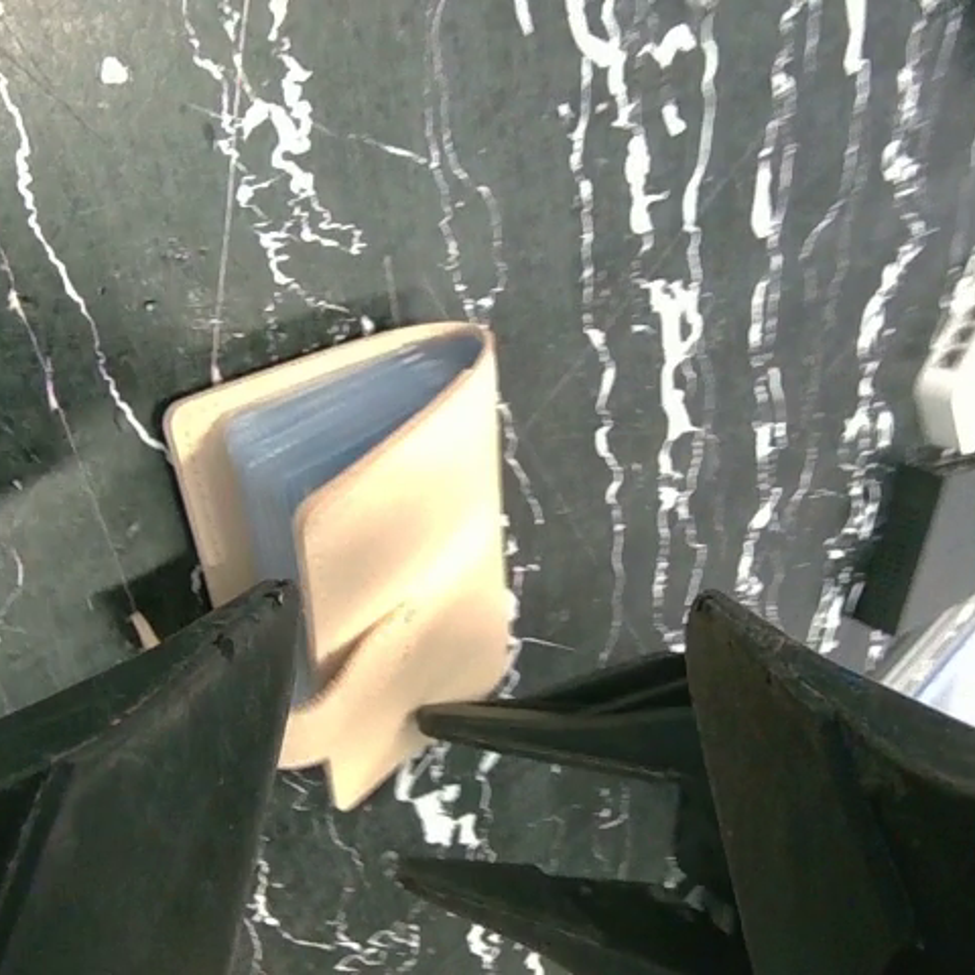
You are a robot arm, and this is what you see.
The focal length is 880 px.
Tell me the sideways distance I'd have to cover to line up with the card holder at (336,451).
32 mm to the left or so.

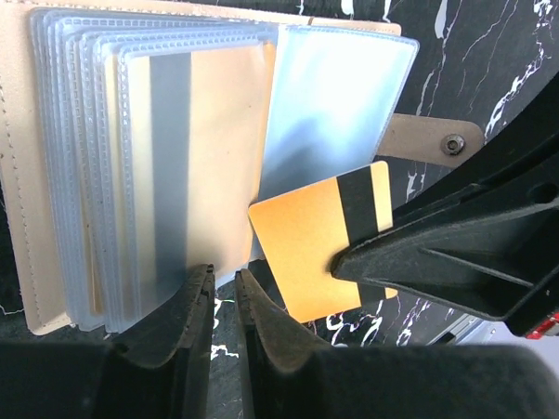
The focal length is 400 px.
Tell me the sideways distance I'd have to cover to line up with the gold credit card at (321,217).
39 mm to the right or so.

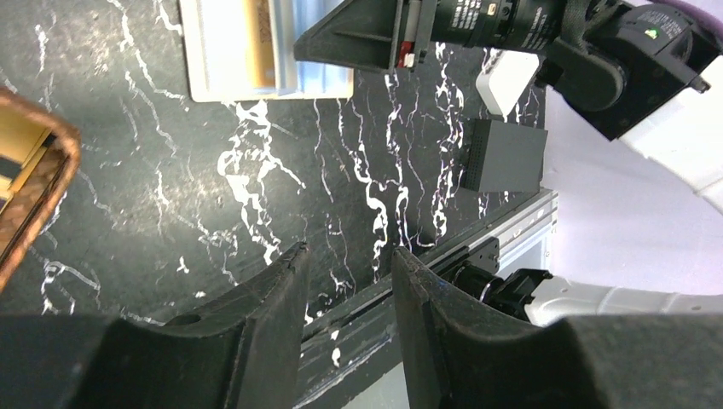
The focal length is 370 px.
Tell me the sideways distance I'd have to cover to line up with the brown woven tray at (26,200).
219 mm to the left or so.

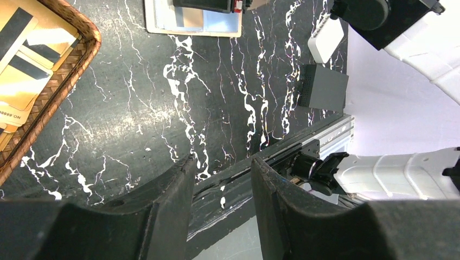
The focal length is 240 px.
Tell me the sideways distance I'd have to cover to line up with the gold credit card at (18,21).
214 mm to the left or so.

